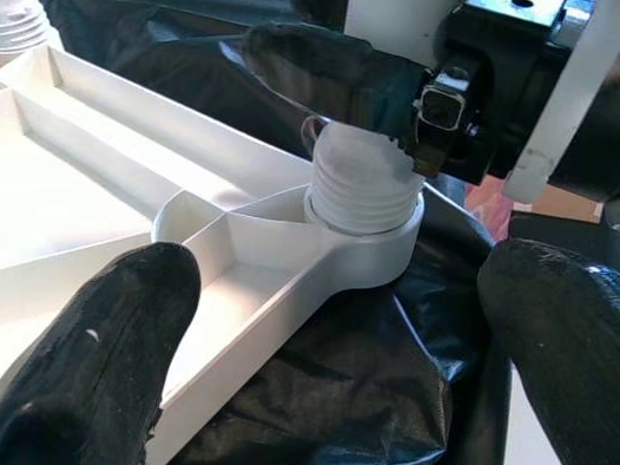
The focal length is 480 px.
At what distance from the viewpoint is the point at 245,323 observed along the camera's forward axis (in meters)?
0.174

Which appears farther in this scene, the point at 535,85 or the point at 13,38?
the point at 13,38

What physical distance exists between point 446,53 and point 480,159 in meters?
0.033

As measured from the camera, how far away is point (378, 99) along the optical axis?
0.135 m

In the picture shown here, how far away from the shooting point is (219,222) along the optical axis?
0.201 m

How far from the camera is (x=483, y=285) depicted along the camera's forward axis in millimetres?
99

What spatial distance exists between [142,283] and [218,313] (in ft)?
0.394

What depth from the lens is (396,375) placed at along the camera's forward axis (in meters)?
0.181

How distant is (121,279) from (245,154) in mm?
185

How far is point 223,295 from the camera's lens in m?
0.201

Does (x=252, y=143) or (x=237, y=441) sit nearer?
(x=237, y=441)

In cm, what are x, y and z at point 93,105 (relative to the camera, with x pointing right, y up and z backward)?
(-13.8, 8.1, -30.8)

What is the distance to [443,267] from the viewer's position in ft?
0.737

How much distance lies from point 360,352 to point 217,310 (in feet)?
0.194

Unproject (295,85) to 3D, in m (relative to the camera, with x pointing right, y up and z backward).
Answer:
(-0.004, 0.044, -0.147)

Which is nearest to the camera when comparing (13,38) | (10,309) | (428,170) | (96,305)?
(96,305)

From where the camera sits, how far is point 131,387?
68 mm

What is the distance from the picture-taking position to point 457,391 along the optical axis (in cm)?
18.9

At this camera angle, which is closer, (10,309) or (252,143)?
(10,309)

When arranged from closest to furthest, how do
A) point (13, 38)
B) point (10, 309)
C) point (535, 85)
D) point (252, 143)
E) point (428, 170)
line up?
1. point (535, 85)
2. point (428, 170)
3. point (10, 309)
4. point (252, 143)
5. point (13, 38)

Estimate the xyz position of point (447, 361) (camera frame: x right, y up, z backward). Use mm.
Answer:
(54, -51, -191)

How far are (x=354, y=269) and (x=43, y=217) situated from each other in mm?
161

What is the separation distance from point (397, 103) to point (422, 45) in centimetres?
1.9
